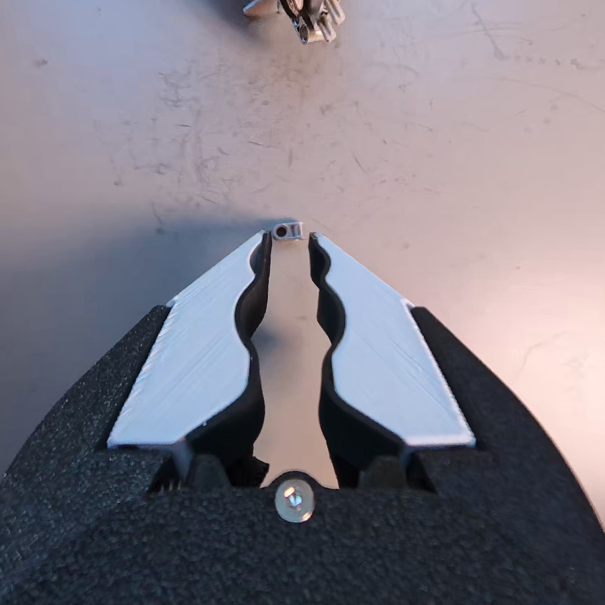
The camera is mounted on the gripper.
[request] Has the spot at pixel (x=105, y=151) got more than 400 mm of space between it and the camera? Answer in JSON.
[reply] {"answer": false}
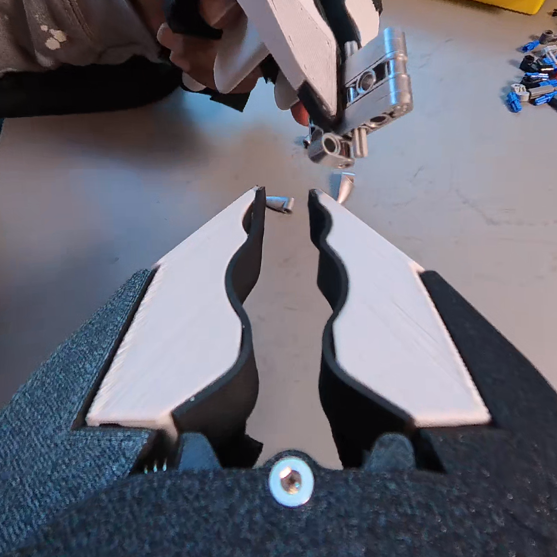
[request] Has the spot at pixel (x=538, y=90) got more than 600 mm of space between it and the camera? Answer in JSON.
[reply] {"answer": false}
